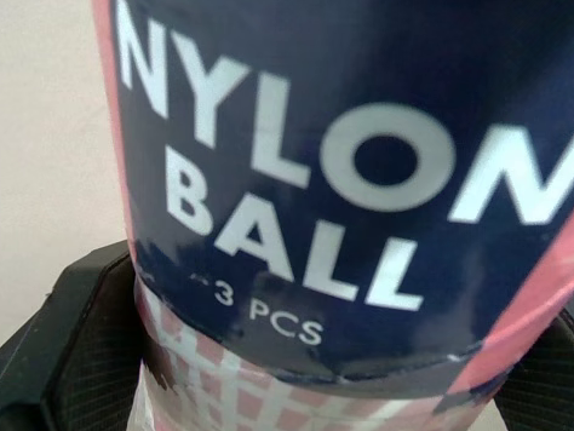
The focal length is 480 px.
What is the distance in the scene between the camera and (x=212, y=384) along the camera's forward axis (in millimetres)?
63

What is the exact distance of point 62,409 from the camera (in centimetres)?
5.6

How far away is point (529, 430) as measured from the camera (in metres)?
0.072

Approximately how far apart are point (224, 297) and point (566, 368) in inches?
1.84

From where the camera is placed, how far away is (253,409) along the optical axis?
63 mm

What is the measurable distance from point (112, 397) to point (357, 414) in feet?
0.119

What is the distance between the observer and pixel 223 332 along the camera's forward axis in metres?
0.058

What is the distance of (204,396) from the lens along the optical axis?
0.214 ft

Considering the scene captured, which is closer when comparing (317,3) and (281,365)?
(317,3)

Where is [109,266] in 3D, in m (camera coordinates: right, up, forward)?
(-0.027, -0.008, 0.071)

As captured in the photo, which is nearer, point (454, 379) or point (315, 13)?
point (315, 13)

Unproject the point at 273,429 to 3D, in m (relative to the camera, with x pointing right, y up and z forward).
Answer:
(-0.002, -0.028, 0.064)

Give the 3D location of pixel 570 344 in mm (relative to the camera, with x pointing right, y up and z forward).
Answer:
(37, -17, 63)

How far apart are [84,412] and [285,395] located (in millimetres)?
27

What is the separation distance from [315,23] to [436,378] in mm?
44

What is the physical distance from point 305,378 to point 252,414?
0.011 m

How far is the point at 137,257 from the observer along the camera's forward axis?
0.205 feet

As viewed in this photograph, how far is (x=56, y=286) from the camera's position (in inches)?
2.70

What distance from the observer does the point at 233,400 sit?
63 mm
